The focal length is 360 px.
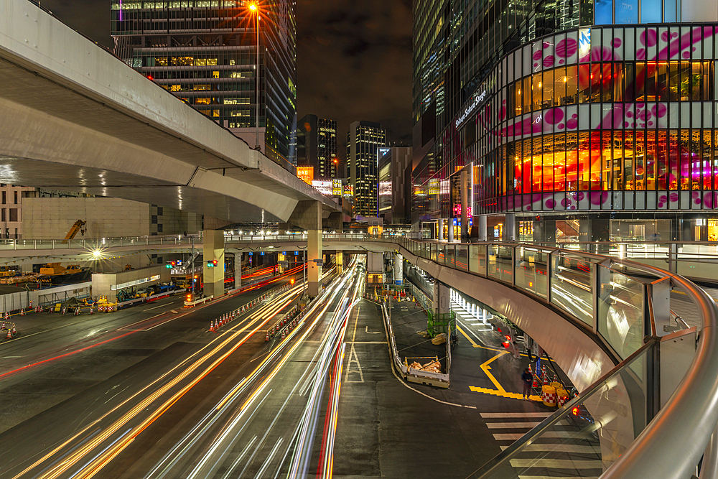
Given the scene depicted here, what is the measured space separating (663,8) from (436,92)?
45961 mm

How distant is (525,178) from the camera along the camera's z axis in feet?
112

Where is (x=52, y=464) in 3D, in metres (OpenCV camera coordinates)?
(-9.35, 6.88, 10.97)

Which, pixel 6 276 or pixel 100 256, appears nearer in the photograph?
pixel 100 256

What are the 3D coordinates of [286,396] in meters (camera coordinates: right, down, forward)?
(-3.17, 6.90, 15.77)

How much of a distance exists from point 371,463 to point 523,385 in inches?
411

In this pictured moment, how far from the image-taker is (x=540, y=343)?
8289mm

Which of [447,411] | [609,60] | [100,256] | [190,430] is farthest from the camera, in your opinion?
[100,256]

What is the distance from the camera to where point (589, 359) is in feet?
19.4

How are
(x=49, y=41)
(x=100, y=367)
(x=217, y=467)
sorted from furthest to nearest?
1. (x=100, y=367)
2. (x=217, y=467)
3. (x=49, y=41)

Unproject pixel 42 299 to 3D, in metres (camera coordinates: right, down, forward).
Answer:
(-30.68, 5.84, 34.78)

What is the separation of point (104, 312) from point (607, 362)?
132 ft

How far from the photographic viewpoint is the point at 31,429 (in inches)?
512

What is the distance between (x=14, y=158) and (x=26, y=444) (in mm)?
9531

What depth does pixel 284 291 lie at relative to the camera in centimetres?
4659

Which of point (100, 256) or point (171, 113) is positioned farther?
point (100, 256)

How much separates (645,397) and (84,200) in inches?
2785

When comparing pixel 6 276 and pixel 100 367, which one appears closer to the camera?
pixel 100 367

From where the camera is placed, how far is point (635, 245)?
60.3 feet

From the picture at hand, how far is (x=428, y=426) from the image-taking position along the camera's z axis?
13711mm

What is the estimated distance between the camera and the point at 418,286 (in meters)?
47.5

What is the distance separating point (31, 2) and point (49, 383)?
1739cm

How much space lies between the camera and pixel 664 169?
2975 centimetres
